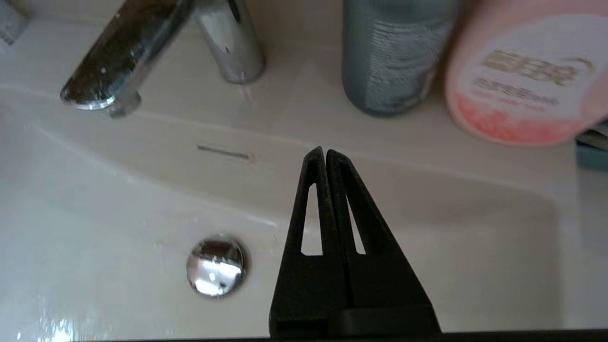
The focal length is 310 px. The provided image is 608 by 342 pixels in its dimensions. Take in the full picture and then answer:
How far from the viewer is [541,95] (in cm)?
19.1

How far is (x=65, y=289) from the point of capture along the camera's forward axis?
0.345 meters

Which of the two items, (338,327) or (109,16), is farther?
(109,16)

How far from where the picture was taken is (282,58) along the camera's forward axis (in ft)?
1.000

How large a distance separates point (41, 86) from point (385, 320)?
428 mm

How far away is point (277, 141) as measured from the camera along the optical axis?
267mm

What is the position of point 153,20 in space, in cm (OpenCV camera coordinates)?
(-9.2, -9.2, 18.4)

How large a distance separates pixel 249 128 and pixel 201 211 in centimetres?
15.3

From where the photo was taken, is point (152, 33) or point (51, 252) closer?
point (152, 33)

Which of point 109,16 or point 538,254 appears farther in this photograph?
point 109,16

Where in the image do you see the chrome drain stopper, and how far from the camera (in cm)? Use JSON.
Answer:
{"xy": [217, 266], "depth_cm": 33.6}

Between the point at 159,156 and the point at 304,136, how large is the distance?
0.182 metres

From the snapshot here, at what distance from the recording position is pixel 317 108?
0.901 feet

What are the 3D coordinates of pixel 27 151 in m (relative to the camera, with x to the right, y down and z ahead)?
(-0.340, -0.025, 0.371)

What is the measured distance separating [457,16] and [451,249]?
7.49 inches

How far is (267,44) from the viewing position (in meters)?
0.315

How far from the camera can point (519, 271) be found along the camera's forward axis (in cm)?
22.6

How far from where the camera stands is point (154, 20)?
0.184 metres
